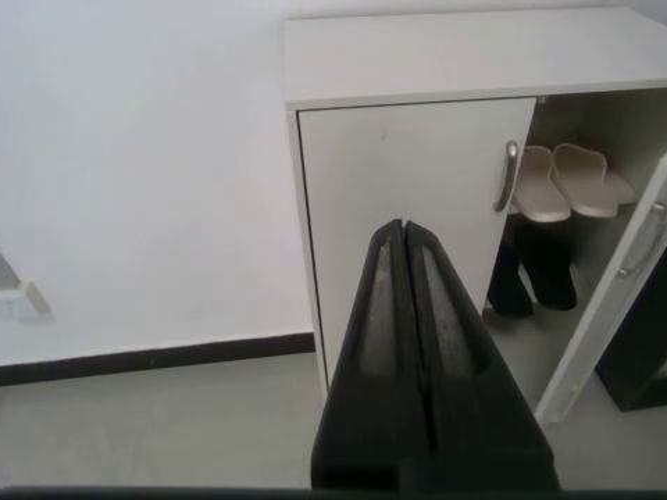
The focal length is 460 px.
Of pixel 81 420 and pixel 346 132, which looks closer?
pixel 346 132

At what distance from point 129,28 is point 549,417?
96.6 centimetres

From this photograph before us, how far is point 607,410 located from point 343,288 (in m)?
0.751

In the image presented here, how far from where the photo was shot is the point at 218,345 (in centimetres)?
102.3

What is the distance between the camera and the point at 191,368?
3.445ft

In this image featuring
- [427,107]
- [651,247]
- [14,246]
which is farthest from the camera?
[14,246]

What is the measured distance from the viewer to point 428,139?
1.458 feet

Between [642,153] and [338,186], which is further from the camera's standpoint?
[642,153]

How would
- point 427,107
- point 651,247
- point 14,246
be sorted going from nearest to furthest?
point 427,107 → point 651,247 → point 14,246

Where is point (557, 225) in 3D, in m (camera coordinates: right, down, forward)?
(0.426, -0.046, 0.835)

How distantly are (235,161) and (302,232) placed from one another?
30.9 cm

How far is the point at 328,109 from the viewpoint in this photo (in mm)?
409

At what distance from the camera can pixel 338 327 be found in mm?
608

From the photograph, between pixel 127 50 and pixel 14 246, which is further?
pixel 14 246

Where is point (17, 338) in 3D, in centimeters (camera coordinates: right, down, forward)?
(-63.9, 17.9, 96.4)

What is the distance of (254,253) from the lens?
86.9cm

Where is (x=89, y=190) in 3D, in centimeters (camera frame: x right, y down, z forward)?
(-38.9, -9.4, 75.7)

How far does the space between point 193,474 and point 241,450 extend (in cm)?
9.4

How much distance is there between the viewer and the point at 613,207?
1.888ft

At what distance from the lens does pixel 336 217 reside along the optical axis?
0.489 meters

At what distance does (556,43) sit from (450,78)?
17.9cm

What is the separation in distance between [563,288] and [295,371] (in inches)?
23.31

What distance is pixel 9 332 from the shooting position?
0.950 m
